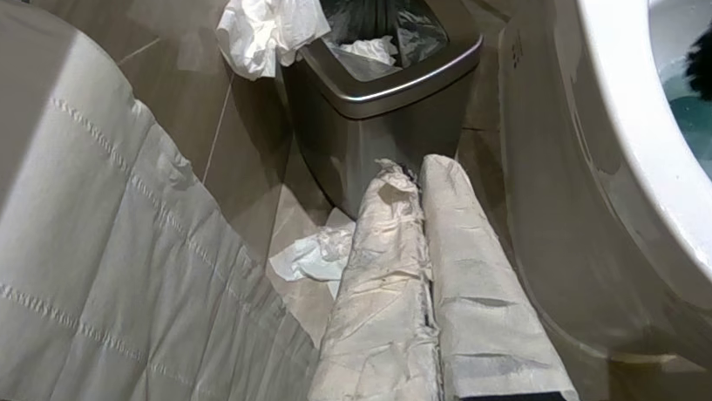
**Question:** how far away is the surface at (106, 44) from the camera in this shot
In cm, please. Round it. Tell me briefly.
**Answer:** In this image, the depth of the surface at (106, 44) is roughly 34 centimeters.

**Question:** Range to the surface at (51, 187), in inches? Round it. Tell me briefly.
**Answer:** The surface at (51, 187) has a depth from the camera of 6 inches.

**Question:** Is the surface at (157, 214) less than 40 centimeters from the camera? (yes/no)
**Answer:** Yes.

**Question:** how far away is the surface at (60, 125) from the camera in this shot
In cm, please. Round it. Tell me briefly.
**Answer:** From the viewpoint of this photo, the surface at (60, 125) is 16 centimeters away.

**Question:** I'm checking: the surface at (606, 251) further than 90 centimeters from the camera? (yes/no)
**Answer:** No.

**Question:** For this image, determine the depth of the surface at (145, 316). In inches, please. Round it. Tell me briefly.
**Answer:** The surface at (145, 316) has a depth from the camera of 9 inches.

